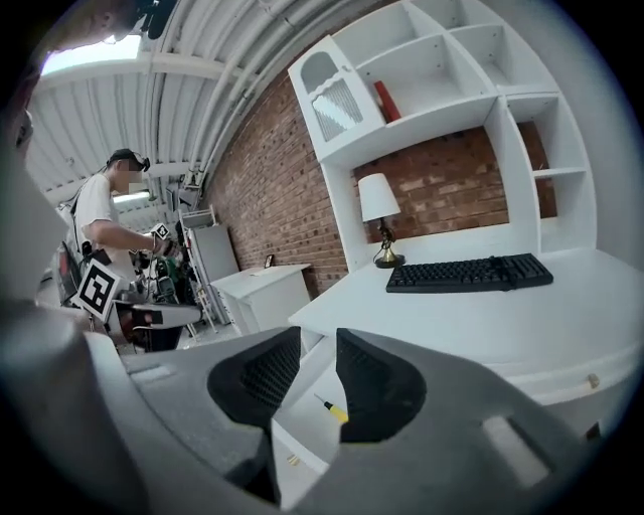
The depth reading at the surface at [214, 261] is 1.98 metres.
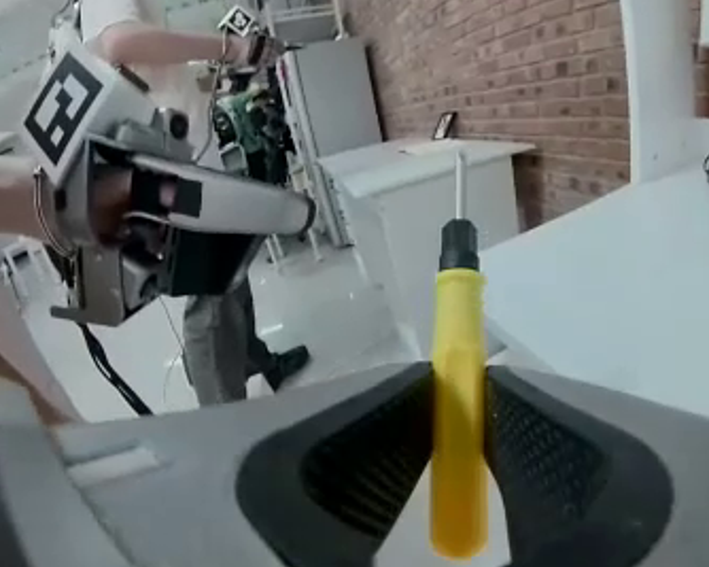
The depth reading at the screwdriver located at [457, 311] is 0.12 metres.
